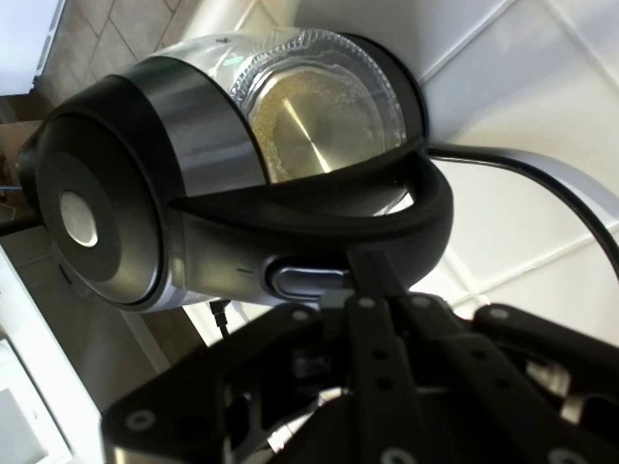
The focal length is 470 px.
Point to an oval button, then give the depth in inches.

column 307, row 281, 7 inches

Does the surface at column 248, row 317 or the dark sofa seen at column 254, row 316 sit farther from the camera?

Not visible.

